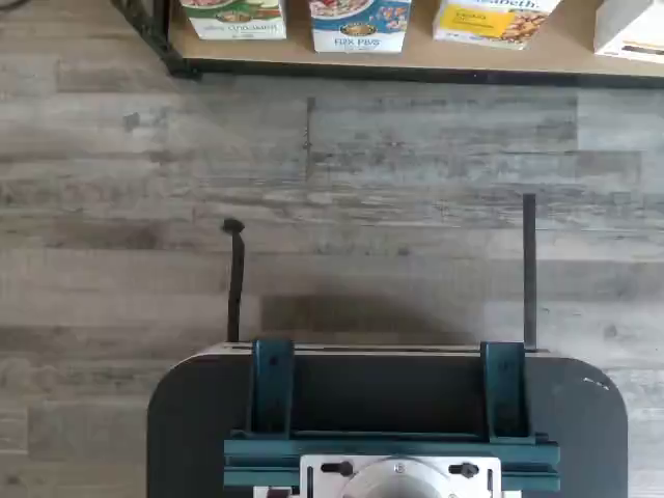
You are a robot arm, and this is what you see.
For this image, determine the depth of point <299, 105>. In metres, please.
0.992
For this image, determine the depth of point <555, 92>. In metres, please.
0.984
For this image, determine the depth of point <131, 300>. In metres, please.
0.995
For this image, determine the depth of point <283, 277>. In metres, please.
0.989
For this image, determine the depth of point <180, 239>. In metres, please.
0.994
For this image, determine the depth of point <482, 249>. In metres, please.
0.981
